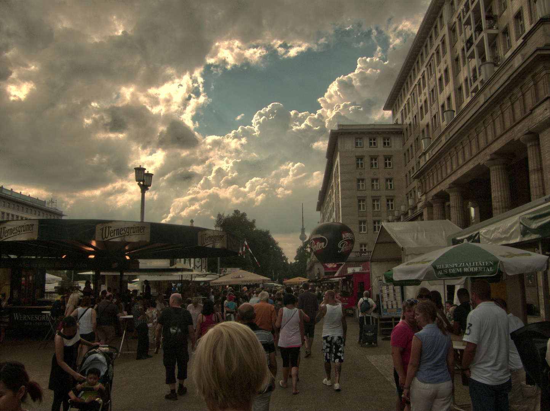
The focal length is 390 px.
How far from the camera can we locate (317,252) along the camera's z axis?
23797 millimetres

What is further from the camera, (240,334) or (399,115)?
(399,115)

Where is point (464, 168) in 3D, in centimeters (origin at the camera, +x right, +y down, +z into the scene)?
(996, -193, 2073)

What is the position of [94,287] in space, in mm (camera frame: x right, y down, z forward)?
(-8499, 3842, 18547)

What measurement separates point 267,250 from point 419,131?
4152 centimetres

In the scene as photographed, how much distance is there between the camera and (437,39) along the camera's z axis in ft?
126

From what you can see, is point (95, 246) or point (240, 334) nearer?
point (240, 334)

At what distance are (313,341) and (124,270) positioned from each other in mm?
12353

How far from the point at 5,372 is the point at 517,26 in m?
27.9

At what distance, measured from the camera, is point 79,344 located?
593 centimetres

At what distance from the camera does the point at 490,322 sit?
13.6 feet

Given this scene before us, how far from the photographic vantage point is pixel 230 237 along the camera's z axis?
51.1 ft

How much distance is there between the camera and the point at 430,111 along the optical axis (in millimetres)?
41406

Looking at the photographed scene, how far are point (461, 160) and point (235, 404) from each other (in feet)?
73.4

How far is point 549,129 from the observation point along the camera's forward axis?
1386 centimetres

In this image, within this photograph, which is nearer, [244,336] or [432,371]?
[244,336]

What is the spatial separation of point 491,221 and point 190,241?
8.98 meters

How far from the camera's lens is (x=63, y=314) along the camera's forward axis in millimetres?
11047

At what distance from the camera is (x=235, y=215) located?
7550cm

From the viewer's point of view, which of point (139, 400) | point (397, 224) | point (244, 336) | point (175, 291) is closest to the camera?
point (244, 336)

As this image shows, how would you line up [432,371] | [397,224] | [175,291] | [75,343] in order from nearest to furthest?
[432,371]
[75,343]
[397,224]
[175,291]

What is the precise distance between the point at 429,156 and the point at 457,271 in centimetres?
2237

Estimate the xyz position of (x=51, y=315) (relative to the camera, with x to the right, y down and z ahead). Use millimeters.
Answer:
(-7792, 3840, 13734)
